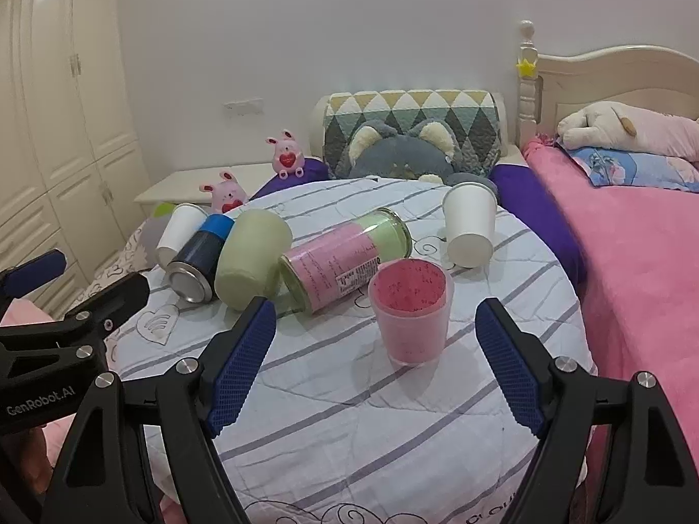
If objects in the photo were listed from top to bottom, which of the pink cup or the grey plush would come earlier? the grey plush
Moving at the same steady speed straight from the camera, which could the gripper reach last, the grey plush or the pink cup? the grey plush
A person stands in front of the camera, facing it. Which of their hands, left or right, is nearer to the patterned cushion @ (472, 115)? left
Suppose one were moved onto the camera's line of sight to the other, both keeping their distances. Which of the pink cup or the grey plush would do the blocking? the pink cup
